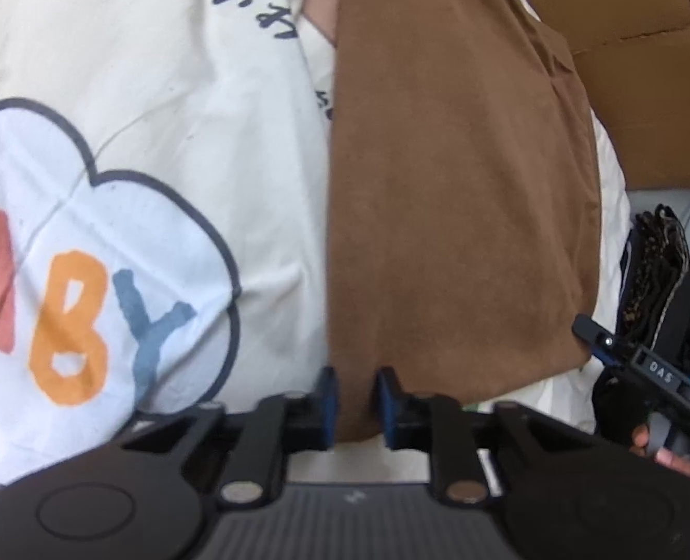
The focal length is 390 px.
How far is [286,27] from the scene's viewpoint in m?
0.146

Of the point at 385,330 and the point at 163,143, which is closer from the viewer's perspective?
the point at 163,143

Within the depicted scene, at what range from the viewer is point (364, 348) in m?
0.157

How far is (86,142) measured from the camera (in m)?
0.106

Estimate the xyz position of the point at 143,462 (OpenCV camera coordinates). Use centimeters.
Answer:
(-4.1, 3.7, 6.4)

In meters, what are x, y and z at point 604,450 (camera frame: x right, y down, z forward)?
(0.056, 0.037, 0.064)

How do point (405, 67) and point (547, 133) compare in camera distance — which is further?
point (547, 133)

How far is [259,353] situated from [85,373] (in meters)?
0.067

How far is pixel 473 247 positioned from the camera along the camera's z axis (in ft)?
0.626

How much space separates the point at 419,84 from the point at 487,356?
15.0cm

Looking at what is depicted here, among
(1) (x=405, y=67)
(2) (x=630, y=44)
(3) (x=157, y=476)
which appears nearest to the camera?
(3) (x=157, y=476)

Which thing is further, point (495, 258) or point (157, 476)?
point (495, 258)

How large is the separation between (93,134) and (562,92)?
1.175 ft

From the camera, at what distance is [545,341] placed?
228 mm

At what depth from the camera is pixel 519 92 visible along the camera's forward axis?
0.230m

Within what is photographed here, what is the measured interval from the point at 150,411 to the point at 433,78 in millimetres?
202

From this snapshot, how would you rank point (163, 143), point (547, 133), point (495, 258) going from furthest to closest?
1. point (547, 133)
2. point (495, 258)
3. point (163, 143)

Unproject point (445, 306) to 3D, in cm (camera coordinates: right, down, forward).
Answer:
(4.9, 1.3, 18.3)

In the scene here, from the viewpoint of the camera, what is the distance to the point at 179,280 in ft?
0.417

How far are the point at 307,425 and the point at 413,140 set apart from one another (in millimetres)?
139

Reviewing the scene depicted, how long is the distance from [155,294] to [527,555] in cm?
12.7

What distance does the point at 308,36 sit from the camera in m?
0.157

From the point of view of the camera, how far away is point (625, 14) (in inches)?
11.24
